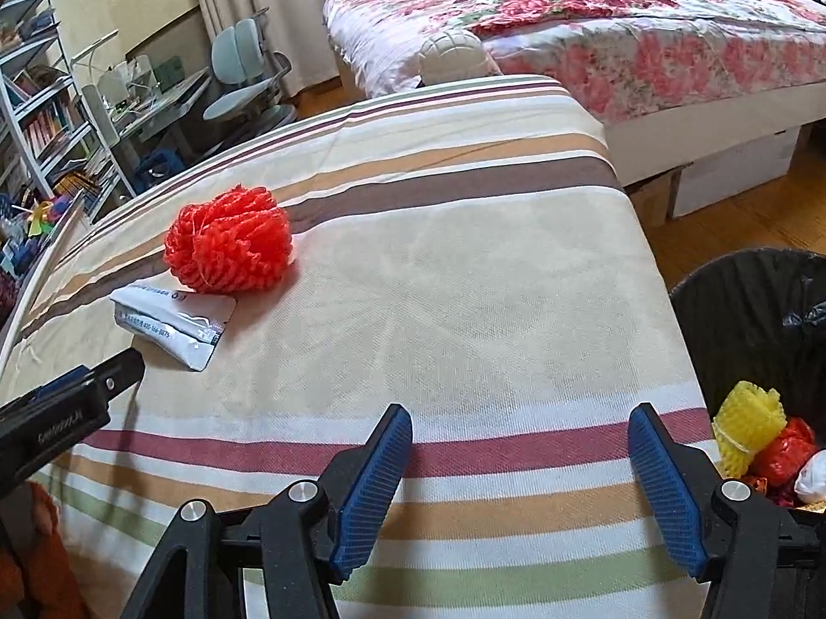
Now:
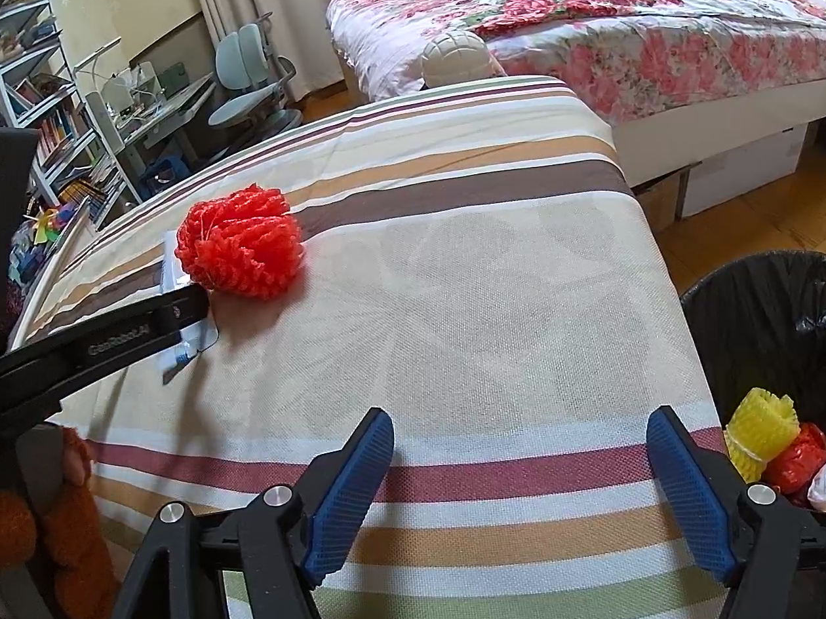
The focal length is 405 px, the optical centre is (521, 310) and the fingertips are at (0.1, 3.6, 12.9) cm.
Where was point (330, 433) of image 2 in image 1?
[331, 413]
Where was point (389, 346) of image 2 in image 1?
[389, 330]
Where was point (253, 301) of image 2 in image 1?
[251, 290]
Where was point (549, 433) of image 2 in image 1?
[540, 411]
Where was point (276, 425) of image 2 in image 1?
[277, 405]
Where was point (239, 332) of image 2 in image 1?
[239, 319]
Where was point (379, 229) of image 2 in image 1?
[378, 220]
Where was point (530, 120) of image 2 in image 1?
[525, 118]
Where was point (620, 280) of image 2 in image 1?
[609, 268]
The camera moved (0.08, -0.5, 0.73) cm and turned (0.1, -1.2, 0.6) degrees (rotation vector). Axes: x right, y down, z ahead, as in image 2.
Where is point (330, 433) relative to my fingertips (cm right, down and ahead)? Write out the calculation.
Match in image 1: (331, 413)
Lens distortion: too large to triangulate
Depth ≈ 12.3 cm
Right of the camera ≈ -6.5 cm
Down from the camera ≈ 4.2 cm
Offset = (right, down, depth) − fingertips = (-6.5, 4.2, 12.3) − (0.1, 3.6, 12.9) = (-6.6, 0.6, -0.6) cm
Is that point where the fingertips would close? no
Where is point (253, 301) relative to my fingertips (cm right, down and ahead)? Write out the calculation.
Match in image 1: (251, 290)
Lens distortion: too large to triangulate
Depth ≈ 16.9 cm
Right of the camera ≈ -13.3 cm
Down from the camera ≈ -0.5 cm
Offset = (right, down, depth) − fingertips = (-13.3, -0.5, 16.9) − (0.1, 3.6, 12.9) = (-13.4, -4.1, 4.0) cm
Is that point where the fingertips would close? no
